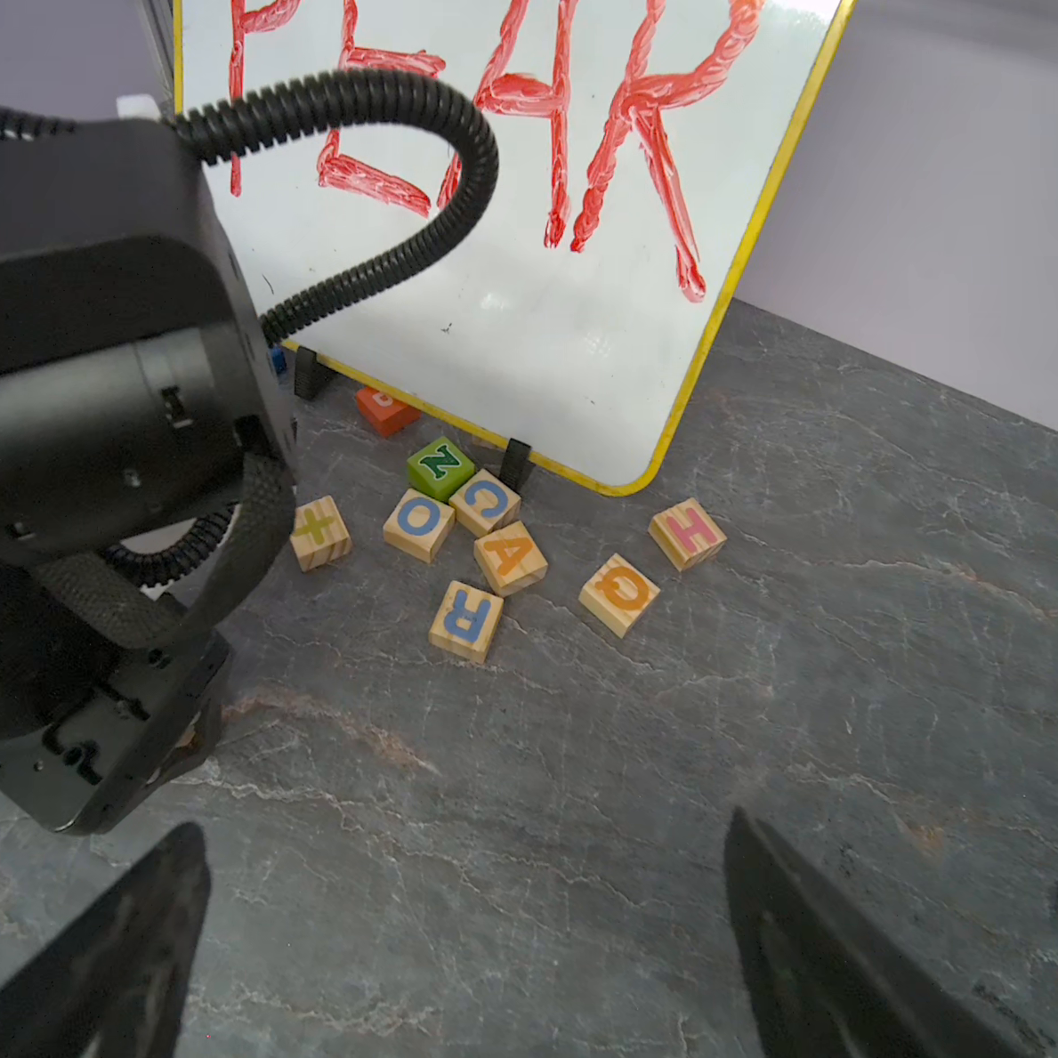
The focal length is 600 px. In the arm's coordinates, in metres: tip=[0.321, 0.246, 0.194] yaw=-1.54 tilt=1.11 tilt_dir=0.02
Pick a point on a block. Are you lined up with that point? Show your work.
Block: pixel (509, 557)
Spot straight below the gripper: (454, 950)
Gap right in the picture ≈ 0.028 m
Gap up in the picture ≈ 0.164 m
Picture right, in the arm's axes = (cos(yaw), sin(yaw)) = (cos(-1.54), sin(-1.54)) = (0.031, -1.000)
Picture up, in the arm's axes = (-sin(yaw), cos(yaw)) = (1.000, 0.031)
Move = gap right × picture right + gap up × picture up = 0.028 × (0.031, -1.000) + 0.164 × (1.000, 0.031) = (0.165, -0.023) m
New position = tip + move = (0.321, 0.246) + (0.165, -0.023) = (0.486, 0.223) m
Distance to move = √(0.165² + (-0.023)²) = 0.167 m
Lined up (within 0.02 m)? 0.167 ≥ 0.02, so no
